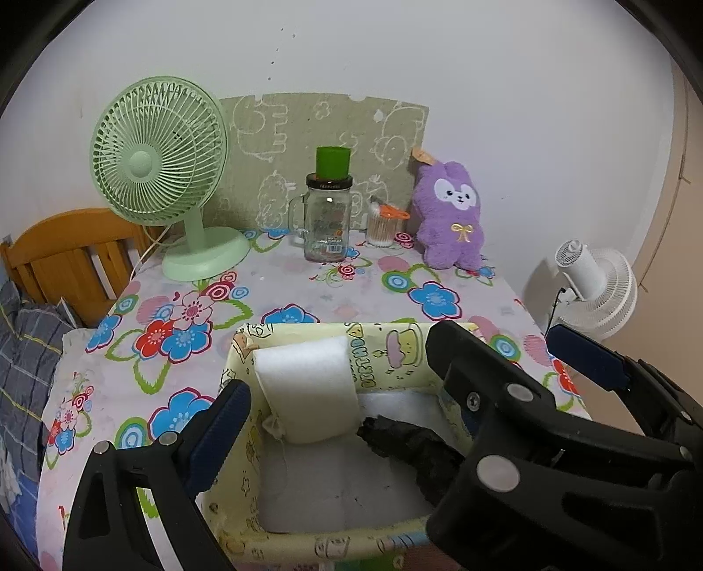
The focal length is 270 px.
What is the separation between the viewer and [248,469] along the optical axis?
0.483 ft

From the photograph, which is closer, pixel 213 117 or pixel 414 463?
pixel 414 463

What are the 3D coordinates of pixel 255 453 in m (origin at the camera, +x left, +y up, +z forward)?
(0.073, -0.108, 0.170)

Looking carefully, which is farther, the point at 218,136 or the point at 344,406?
the point at 218,136

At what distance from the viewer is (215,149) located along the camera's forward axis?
25.6 cm

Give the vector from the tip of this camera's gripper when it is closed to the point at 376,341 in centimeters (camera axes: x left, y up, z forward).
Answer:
(-1.7, 0.8, 7.5)

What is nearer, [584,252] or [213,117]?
[213,117]

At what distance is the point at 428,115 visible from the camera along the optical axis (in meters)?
0.410

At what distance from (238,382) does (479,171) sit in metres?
0.598

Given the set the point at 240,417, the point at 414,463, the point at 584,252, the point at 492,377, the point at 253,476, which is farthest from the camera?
the point at 584,252

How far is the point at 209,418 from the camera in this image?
7.9cm

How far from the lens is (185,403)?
22.6cm

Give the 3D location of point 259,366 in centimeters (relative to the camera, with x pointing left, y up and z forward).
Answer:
(6.7, -4.2, 17.9)

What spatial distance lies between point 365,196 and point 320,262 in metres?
0.185

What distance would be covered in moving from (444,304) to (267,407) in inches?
11.31

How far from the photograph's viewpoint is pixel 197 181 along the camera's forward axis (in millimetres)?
273

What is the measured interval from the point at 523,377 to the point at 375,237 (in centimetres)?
46.6

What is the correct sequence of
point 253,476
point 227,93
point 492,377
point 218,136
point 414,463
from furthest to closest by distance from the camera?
point 227,93
point 218,136
point 414,463
point 253,476
point 492,377

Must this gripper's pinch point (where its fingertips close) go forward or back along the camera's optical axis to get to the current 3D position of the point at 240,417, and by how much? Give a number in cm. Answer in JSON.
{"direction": "back", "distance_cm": 3.5}

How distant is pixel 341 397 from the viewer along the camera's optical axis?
0.190 m

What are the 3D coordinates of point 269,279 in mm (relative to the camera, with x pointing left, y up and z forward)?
(129, 42, 397)

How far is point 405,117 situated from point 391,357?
448 millimetres

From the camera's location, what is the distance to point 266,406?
210 millimetres

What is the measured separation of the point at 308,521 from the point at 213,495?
0.327 feet

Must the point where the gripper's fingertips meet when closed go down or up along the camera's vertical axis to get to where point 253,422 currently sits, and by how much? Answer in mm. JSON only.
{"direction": "down", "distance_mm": 52}

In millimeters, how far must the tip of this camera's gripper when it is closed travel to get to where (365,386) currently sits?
111

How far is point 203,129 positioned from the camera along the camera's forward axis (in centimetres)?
22.7
